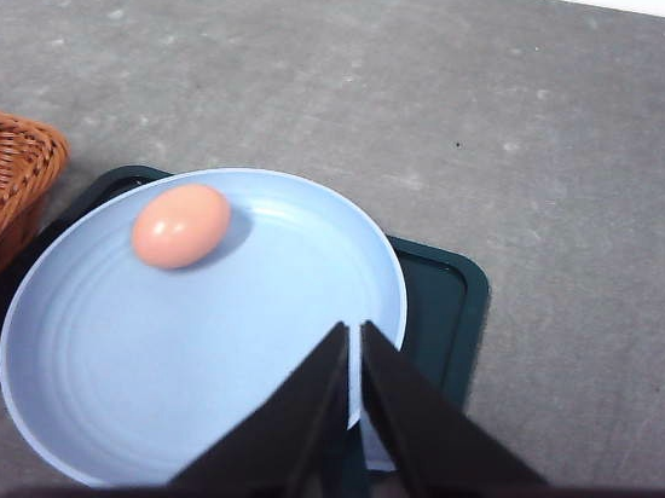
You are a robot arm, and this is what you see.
the egg real width:
5.8 cm.
camera depth of the egg:
29.8 cm.
